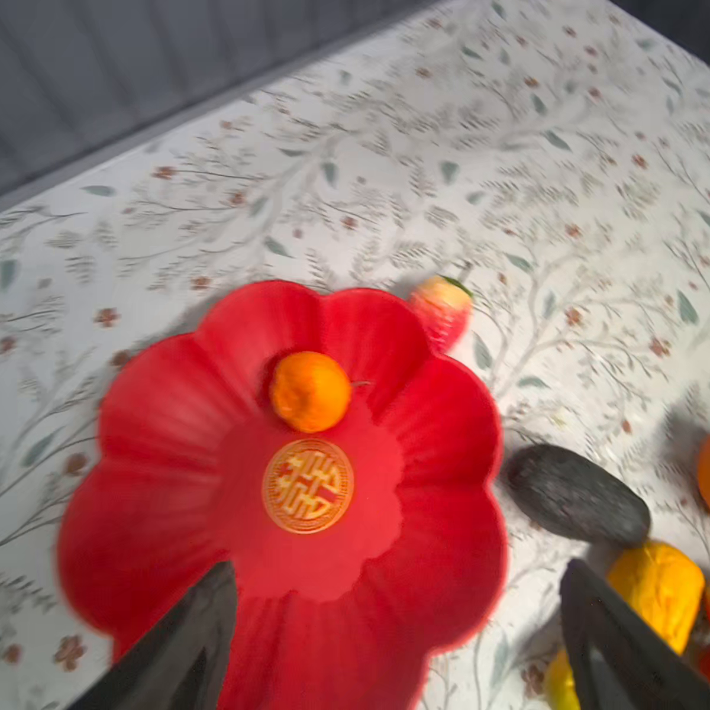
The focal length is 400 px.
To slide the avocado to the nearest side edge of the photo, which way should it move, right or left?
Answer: Right
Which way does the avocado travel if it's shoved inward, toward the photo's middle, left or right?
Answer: Left
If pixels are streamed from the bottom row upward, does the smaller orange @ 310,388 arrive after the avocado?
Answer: Yes
